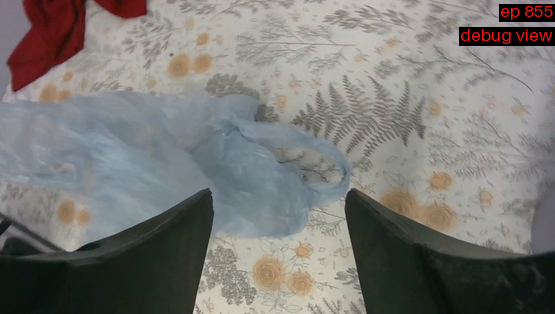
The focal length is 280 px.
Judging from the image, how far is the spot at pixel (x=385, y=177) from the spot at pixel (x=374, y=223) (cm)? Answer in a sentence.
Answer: My estimate is 23.6 cm.
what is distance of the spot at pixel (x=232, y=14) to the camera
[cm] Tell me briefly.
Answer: About 41.3 cm.
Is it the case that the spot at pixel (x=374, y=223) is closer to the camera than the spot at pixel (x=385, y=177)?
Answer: yes
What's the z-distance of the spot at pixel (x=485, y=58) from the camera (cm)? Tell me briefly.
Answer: Maybe 30.9 cm.
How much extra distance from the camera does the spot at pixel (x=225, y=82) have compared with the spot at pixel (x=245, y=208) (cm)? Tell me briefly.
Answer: Around 6.6 cm deeper.
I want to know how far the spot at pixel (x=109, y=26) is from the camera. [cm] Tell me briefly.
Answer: Estimated at 48.5 cm.
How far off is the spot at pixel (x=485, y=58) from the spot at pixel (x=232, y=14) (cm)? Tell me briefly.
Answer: Approximately 33.0 cm.
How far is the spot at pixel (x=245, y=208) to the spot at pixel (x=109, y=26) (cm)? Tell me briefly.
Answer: Looks like 41.3 cm.
